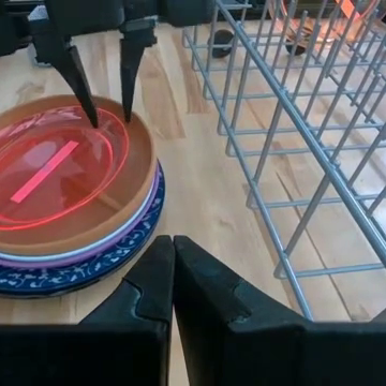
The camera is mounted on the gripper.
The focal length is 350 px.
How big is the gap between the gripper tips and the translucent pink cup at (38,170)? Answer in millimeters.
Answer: 237
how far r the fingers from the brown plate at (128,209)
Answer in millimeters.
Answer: 164
